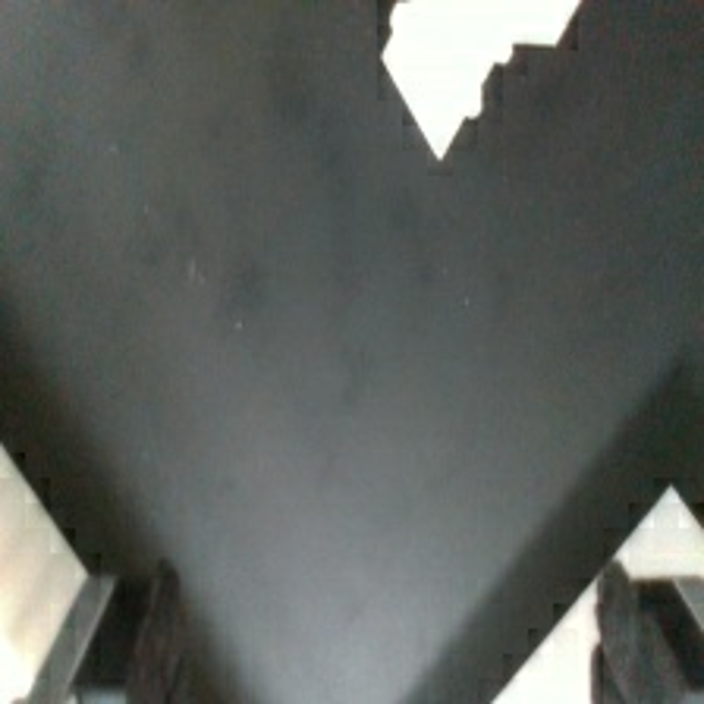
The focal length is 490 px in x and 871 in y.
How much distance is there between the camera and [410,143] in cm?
13.8

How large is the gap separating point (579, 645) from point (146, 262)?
154 mm

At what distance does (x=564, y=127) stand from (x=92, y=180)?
0.131m

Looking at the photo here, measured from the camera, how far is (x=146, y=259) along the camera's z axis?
144 mm

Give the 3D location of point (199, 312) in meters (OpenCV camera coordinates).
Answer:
(-0.046, -0.006, 0.147)

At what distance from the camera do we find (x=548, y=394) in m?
0.152

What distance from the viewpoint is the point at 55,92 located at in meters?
0.135

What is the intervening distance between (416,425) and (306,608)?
0.051m

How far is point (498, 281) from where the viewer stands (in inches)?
5.72

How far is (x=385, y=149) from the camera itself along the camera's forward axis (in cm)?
13.8

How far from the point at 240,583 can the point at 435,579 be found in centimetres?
6.4

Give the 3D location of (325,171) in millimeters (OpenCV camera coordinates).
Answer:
(-9, -28, 139)

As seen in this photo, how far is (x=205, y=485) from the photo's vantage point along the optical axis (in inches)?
6.17

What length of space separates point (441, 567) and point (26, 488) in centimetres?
13.1

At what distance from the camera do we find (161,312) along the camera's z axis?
0.147 m

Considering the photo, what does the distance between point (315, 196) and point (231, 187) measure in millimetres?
24

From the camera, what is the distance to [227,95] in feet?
0.444

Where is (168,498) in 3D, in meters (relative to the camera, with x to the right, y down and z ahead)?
(-0.060, 0.027, 0.157)

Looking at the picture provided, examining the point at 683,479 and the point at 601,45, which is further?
the point at 683,479
